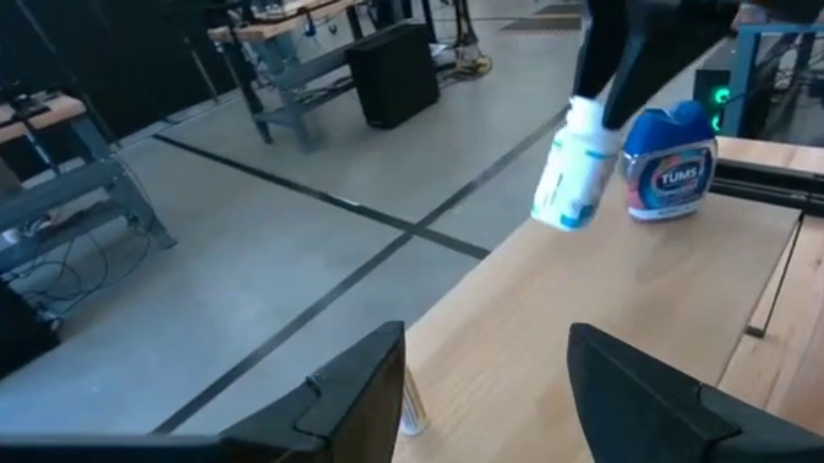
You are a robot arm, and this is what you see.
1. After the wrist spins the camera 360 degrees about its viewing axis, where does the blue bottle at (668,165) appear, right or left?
Right.
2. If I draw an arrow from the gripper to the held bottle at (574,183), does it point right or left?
Right.
